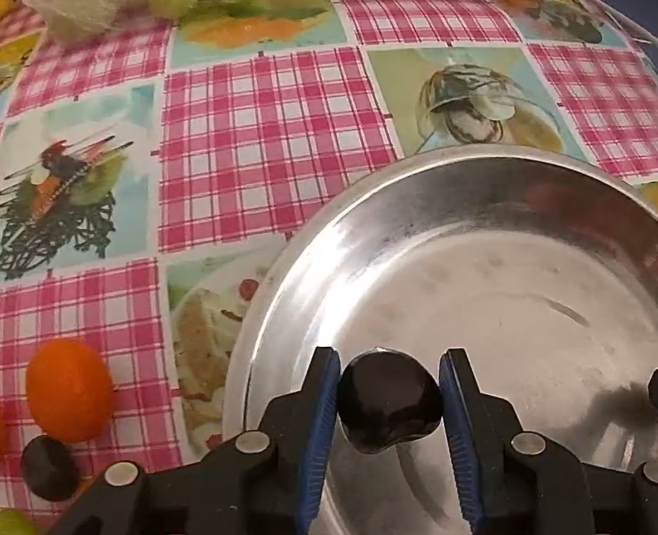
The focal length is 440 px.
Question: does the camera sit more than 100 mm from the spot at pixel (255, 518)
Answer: no

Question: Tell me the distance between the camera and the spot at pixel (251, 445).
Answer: About 77 mm from the camera.

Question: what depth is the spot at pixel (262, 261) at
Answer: It's roughly 190 mm from the lens.

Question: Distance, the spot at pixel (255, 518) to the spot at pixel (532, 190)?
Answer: It's about 180 mm.

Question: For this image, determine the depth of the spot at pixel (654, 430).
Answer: I'd say 155 mm.

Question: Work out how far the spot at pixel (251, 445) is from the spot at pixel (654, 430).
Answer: 188 mm or so.

